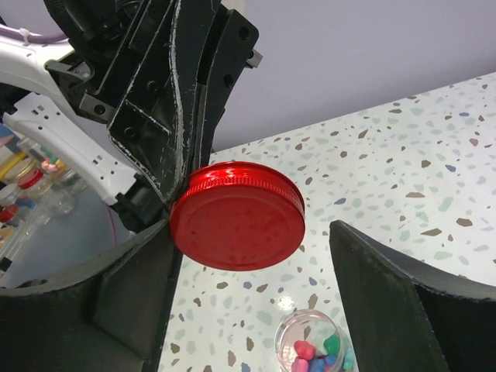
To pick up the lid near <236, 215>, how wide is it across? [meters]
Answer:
Maybe 0.059m.
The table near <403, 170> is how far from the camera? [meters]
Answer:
I'd say 0.527m.
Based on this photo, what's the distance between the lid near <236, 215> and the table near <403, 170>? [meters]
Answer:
~0.478m
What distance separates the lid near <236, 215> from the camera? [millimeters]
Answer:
It's about 132mm away.
